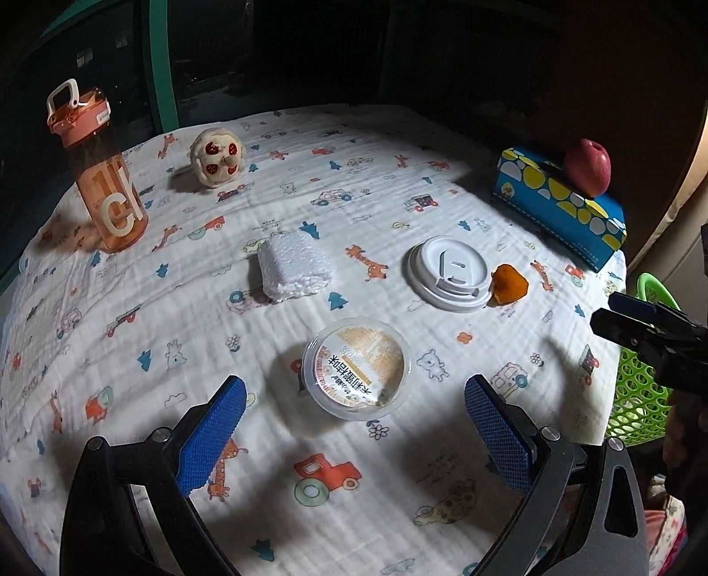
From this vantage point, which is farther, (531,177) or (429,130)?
(429,130)

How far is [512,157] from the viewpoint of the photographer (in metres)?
0.301

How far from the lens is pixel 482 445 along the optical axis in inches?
6.42

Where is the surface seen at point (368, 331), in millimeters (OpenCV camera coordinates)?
(10, 18, 165)

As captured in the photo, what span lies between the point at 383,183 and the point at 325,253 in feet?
0.545

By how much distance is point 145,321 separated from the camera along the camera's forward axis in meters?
0.199

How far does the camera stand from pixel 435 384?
19.3cm

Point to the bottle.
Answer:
(100,173)

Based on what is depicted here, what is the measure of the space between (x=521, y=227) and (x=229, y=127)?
0.559 meters

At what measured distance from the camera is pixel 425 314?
0.759ft

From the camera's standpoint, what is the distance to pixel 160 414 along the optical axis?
0.156 metres

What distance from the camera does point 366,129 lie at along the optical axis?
1.645 ft

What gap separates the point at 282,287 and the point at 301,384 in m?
0.077

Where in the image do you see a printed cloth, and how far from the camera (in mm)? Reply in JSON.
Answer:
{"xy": [397, 212], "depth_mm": 316}

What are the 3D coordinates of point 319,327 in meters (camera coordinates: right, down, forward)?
(-0.027, 0.020, 0.216)

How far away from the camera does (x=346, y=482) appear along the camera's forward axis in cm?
14.7

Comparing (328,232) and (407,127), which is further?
(407,127)

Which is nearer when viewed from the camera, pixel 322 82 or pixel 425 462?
pixel 425 462

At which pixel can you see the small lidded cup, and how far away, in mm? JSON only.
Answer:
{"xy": [356, 368], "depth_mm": 154}

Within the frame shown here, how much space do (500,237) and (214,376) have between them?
1.146 feet
